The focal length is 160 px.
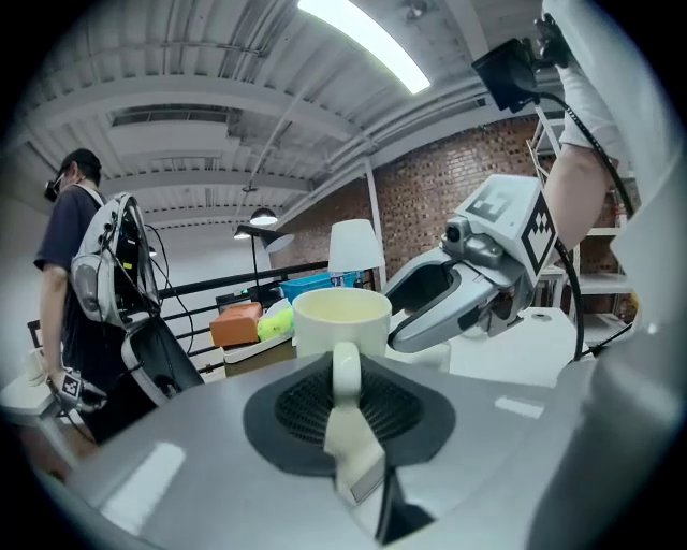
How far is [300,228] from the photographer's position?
14.497 ft

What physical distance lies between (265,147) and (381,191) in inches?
72.16

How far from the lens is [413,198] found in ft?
6.720

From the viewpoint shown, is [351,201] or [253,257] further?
[351,201]

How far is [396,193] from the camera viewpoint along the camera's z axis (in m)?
2.223

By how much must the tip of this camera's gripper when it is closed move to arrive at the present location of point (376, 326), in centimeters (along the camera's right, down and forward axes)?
(1.5, -1.5, 0.3)

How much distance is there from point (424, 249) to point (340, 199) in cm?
194.7

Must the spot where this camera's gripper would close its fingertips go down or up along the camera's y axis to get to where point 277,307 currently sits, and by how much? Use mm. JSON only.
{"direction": "down", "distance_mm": 60}

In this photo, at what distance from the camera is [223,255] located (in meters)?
4.450

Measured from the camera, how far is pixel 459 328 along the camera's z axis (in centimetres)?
10.1

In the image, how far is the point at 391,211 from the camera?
2.346m

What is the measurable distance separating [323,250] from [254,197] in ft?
8.361

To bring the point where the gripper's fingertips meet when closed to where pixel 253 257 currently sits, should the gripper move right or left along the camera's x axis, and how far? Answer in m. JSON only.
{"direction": "left", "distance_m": 0.459}

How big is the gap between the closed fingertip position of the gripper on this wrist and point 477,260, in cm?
12.5

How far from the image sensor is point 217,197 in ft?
10.695

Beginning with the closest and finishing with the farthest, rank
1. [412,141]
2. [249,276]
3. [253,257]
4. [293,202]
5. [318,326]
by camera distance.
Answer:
[318,326]
[253,257]
[249,276]
[412,141]
[293,202]

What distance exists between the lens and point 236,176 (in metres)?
2.583

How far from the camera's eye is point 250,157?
2.337 meters

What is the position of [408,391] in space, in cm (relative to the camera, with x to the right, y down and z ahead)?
(3.0, 5.5, 6.3)

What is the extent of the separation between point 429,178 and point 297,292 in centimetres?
219.7

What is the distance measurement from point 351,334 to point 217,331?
501 millimetres

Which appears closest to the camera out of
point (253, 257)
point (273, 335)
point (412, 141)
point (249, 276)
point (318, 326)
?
point (318, 326)

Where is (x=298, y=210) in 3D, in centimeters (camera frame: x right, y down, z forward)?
(-125.5, -177.0, 425.4)

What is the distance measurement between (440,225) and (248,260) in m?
5.497

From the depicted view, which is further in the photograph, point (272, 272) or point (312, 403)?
point (272, 272)

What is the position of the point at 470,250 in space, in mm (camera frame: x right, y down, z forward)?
(113, -20, 123)

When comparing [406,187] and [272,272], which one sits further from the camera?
[406,187]
